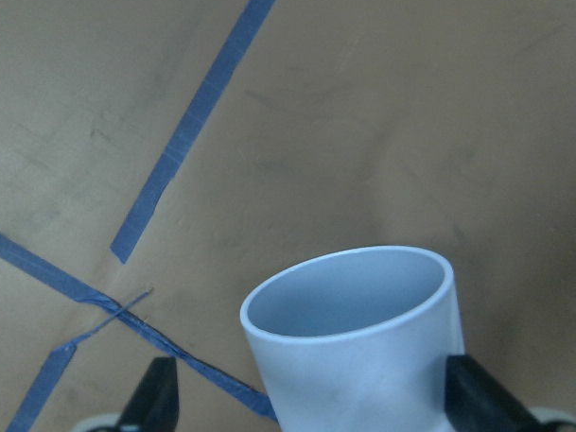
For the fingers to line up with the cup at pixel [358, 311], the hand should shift 2.5 centimeters to the right.
